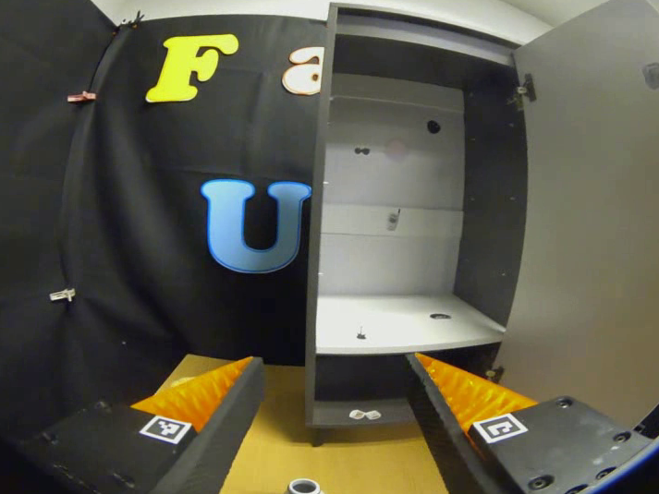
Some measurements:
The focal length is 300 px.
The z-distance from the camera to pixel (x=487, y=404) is 9.1 cm.
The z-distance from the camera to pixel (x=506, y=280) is 48.7 cm.
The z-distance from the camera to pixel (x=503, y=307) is 48.4 cm.
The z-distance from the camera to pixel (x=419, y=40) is 37.1 cm.
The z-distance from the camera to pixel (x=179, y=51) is 68.8 cm.
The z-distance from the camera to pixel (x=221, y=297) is 84.3 cm.
